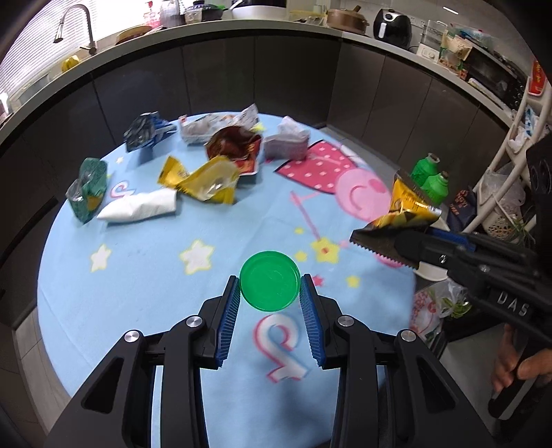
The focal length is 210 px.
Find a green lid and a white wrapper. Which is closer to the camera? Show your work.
Green lid: at (269, 276), depth ≈ 12.6 cm
White wrapper: at (135, 207), depth ≈ 22.6 cm
Compare the depths: 12.6 < 22.6
Closer: green lid
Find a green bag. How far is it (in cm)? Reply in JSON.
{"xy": [92, 181], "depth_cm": 24.1}
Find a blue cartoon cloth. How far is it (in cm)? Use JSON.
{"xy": [108, 280], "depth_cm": 18.6}
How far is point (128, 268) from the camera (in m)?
0.197
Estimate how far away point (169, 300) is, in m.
0.181
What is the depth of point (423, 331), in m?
0.576
